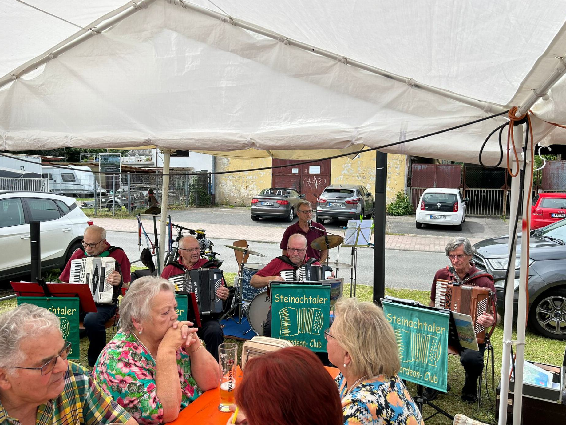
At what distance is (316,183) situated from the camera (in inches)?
906

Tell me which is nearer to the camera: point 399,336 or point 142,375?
point 142,375

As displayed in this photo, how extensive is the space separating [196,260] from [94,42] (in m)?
2.53

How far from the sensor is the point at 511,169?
8.47 feet

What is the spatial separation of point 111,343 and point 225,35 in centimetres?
254

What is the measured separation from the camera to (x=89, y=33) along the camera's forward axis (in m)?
4.00

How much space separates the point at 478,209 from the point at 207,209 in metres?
14.0

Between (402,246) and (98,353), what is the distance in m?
10.7

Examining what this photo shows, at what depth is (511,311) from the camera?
259cm

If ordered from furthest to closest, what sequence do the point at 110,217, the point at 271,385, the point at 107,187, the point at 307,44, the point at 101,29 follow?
the point at 107,187 > the point at 110,217 > the point at 101,29 > the point at 307,44 > the point at 271,385

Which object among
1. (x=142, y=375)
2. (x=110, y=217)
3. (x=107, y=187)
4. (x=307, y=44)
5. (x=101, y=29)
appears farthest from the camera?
(x=107, y=187)

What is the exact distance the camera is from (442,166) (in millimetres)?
21291

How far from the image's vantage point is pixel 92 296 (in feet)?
13.4

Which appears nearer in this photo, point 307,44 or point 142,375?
point 142,375

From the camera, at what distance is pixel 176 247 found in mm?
7110

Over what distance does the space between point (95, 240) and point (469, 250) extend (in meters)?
4.15

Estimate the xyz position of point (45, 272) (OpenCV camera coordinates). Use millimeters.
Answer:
(-4419, 1110, 7911)

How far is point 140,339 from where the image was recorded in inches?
96.4

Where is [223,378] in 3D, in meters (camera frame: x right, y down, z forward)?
(-0.31, 0.86, 2.21)

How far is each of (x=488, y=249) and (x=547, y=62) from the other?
502cm

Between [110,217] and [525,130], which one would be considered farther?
[110,217]

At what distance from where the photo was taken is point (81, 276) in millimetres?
4791

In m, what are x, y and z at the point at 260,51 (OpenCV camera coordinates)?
(-0.19, -1.31, 3.50)
